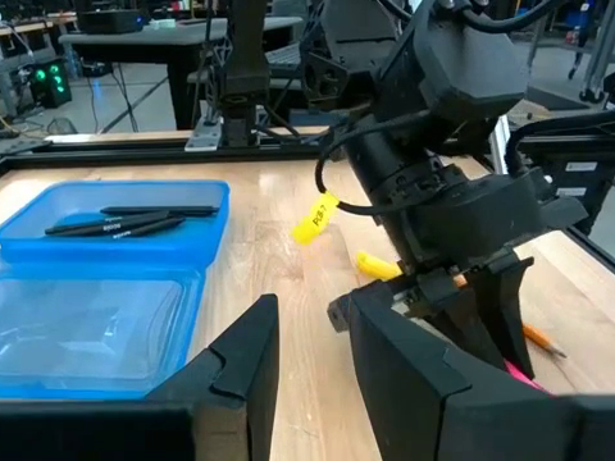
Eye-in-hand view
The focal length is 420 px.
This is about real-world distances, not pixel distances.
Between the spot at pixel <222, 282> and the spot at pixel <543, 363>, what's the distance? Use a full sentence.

Measured in 3D, the distance from the spot at pixel <222, 282> to the spot at pixel <543, 363> is 9.9 in.

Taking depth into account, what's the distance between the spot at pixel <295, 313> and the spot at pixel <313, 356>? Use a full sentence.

The actual distance between the spot at pixel <295, 313> and the spot at pixel <313, 356> is close to 1.9 in.

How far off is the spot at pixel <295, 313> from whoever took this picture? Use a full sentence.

In this image, the depth of the spot at pixel <295, 313> is roughly 13.1 in.

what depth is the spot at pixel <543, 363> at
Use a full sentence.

From the lens, the spot at pixel <543, 363> is about 11.6 in away.

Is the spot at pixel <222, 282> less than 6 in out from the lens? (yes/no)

No.

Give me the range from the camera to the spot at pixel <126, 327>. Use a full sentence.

The range from the camera to the spot at pixel <126, 327> is 12.3 in.

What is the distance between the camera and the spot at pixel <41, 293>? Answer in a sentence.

The distance from the camera to the spot at pixel <41, 293> comes out to 13.5 in.

